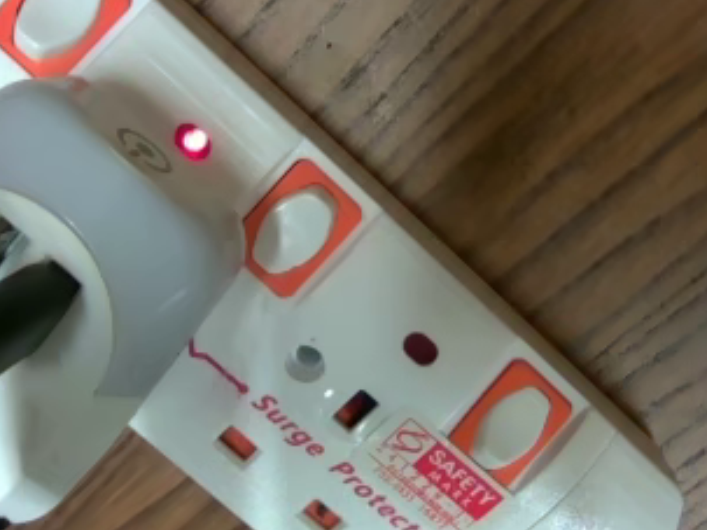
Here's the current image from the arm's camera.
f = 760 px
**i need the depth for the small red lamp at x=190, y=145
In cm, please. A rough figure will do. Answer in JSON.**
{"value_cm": 13}

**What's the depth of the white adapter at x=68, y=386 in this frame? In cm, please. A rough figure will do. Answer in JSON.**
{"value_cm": 11}

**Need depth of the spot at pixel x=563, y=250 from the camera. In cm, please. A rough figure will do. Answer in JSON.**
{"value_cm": 15}

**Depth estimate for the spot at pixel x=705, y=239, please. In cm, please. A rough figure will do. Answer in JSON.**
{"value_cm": 15}

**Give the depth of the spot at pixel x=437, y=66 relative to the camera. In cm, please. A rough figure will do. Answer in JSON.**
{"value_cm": 14}

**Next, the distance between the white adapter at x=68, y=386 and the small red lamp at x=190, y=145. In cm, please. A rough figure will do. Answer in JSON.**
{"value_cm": 5}

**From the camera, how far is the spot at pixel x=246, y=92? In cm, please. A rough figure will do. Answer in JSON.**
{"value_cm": 13}

